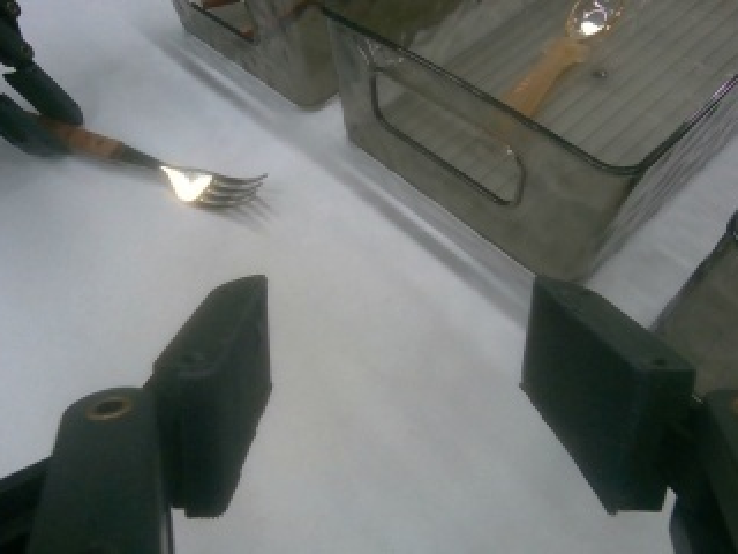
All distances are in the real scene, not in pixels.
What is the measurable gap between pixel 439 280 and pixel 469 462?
8.0 centimetres

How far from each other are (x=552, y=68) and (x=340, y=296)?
6.87 inches

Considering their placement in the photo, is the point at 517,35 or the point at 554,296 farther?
the point at 517,35

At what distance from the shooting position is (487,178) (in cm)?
25.5

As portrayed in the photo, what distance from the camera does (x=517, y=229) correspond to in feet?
0.69

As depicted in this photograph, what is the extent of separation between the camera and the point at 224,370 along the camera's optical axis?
0.229 ft

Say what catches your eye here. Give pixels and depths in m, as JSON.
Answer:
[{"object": "tines", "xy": [213, 188], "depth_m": 0.268}]

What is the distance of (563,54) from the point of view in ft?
0.93

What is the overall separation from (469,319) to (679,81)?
0.622ft

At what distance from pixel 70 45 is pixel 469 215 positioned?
33.0cm

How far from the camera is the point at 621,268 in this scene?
22.3cm

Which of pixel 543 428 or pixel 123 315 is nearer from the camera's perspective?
pixel 543 428

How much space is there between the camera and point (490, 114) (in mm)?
180

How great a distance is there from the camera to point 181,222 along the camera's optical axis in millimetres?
261

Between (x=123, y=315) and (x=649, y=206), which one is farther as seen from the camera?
(x=123, y=315)

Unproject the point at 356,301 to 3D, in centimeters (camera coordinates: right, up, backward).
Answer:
(-0.6, -1.1, -22.7)

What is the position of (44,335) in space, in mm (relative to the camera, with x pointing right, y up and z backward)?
(-154, -28, -232)

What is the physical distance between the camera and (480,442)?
0.19 m
